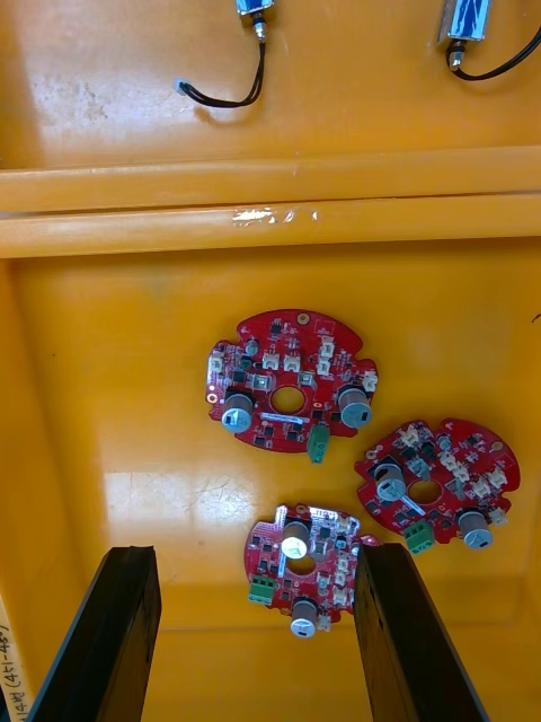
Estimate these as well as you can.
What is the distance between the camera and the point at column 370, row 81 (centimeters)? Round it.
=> 20cm
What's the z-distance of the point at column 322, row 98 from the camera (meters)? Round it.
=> 0.21m
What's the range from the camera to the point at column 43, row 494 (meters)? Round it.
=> 0.26m
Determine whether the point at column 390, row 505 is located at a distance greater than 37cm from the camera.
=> no
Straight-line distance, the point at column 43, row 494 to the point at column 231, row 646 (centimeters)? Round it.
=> 17cm
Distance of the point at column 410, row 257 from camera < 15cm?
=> no
